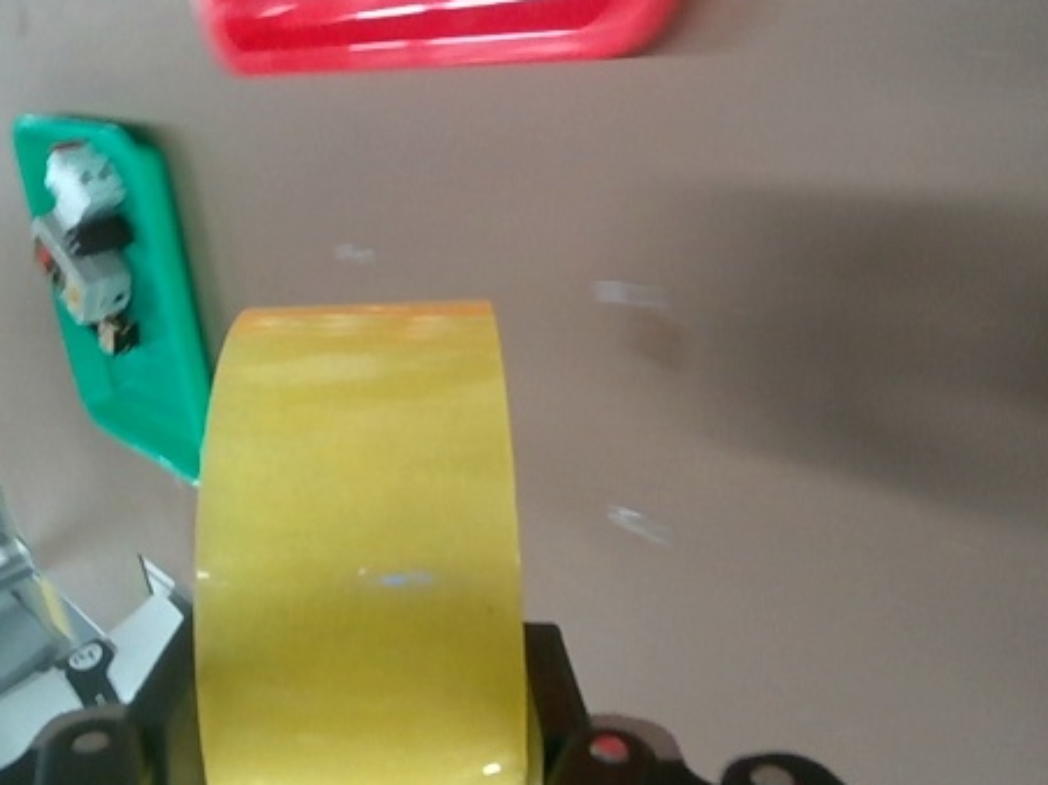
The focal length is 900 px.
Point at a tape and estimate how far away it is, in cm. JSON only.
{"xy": [356, 535], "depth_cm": 14.8}
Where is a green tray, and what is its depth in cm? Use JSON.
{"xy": [145, 395], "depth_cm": 92.1}
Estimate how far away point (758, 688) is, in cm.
46.1
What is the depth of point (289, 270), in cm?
64.9
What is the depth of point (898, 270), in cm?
33.7
